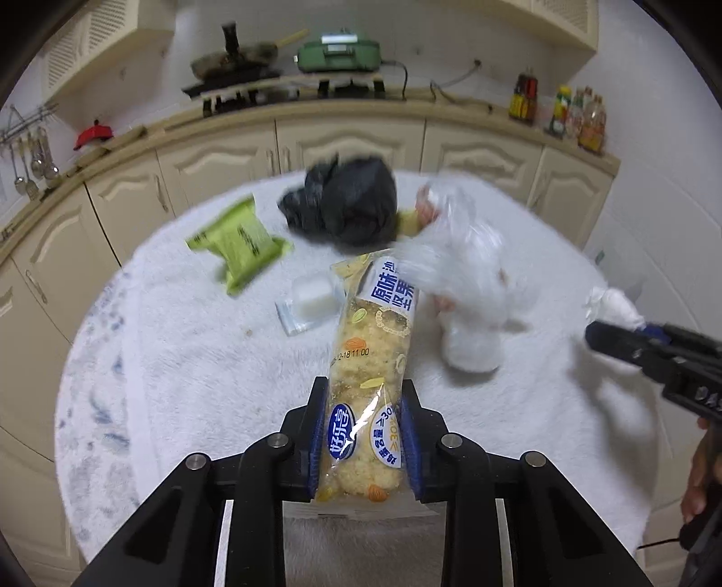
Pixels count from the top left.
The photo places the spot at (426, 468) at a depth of 6.8 cm.
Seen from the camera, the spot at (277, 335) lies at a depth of 20.4 cm.
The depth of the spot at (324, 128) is 70.2 cm.
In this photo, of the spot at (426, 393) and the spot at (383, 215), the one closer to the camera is the spot at (426, 393).
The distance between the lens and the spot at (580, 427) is 15.6 cm.
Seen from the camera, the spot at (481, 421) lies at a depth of 16.7 cm.
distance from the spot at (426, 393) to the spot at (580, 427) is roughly 13.7 cm
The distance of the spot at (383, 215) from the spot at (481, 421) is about 16.8 cm.
